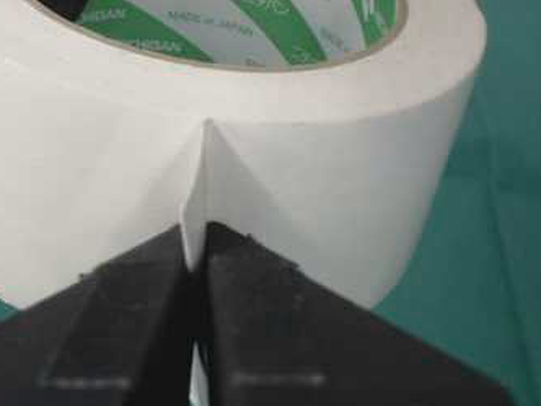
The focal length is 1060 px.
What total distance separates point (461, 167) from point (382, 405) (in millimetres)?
416

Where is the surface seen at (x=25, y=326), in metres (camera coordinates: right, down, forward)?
(-0.025, 0.012, 0.105)

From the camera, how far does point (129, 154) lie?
0.153m

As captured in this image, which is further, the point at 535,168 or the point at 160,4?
the point at 535,168

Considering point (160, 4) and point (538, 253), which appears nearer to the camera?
point (160, 4)

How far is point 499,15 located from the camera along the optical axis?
0.598 metres

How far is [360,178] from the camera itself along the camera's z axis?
0.543 ft

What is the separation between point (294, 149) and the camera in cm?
15.5

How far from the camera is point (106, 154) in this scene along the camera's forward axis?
0.154 metres

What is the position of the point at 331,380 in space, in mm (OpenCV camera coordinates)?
(5, 15, 90)

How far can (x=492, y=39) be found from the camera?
57.8 centimetres

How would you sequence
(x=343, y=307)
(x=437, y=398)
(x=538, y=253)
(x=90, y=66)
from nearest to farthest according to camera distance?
(x=437, y=398), (x=343, y=307), (x=90, y=66), (x=538, y=253)

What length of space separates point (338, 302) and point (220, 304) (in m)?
0.013

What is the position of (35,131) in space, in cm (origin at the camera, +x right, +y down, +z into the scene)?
(-3.5, -1.1, 15.5)

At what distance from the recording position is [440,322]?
0.418 m

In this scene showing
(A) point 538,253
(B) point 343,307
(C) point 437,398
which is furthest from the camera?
(A) point 538,253

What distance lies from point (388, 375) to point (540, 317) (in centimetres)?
35.3

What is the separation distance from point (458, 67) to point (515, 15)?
0.444 m

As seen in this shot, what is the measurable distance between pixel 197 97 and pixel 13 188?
1.34 inches

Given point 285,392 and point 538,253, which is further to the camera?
point 538,253

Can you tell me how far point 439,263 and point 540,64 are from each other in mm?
175

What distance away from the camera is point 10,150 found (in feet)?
0.523

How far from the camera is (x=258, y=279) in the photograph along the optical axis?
123 millimetres
